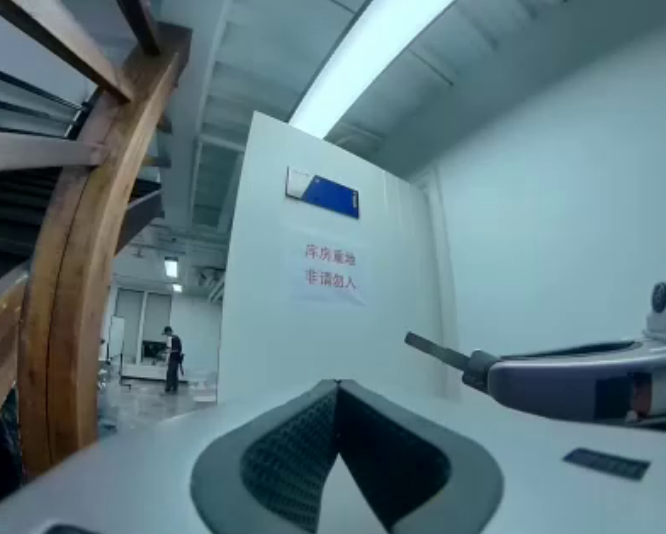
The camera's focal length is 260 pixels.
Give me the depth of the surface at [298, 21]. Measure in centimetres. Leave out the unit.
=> 86.1
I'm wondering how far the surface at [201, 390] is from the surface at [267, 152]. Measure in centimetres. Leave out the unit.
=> 484.6
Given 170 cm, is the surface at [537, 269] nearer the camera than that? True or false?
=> true
